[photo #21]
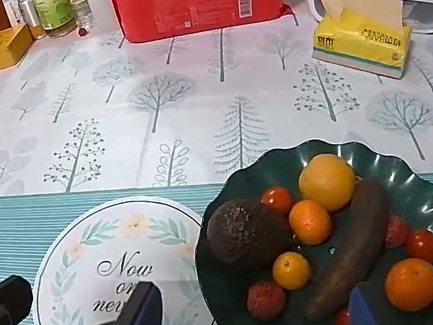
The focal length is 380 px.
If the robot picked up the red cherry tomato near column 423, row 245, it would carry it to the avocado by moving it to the left in the frame.
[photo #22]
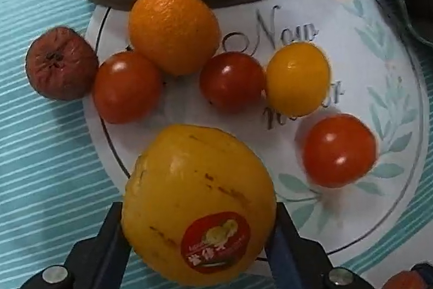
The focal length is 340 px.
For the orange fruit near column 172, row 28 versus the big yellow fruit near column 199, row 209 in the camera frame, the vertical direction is up.
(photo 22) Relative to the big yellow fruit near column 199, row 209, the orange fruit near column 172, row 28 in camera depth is farther.
